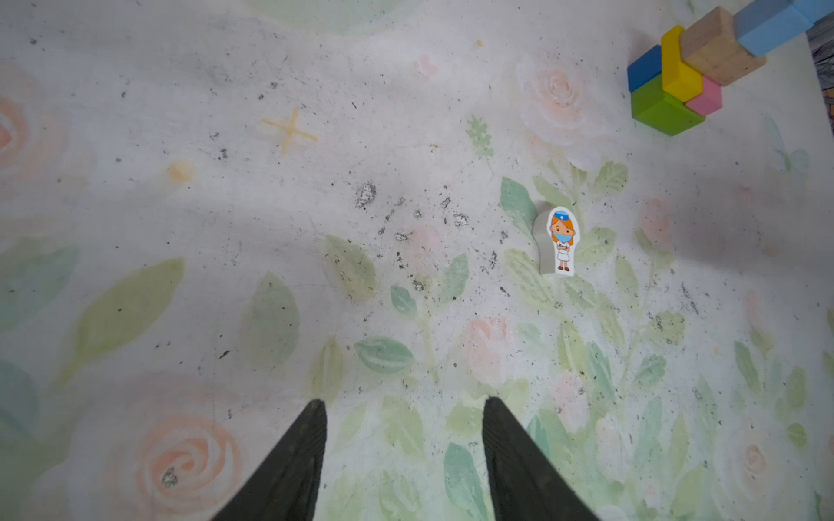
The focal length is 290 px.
**Question:** The gripper should point straight at the tower @ 676,77. How far must it move in each in-plane direction? Give it in centimetres.
**Answer:** It needs 24.7cm to the right and 10.1cm up.

**Question:** From the fingertips, how far forward (along the gripper axis) is the tower @ 676,77? Give it in centimetres.
**Answer:** 23.7cm along the approach axis.

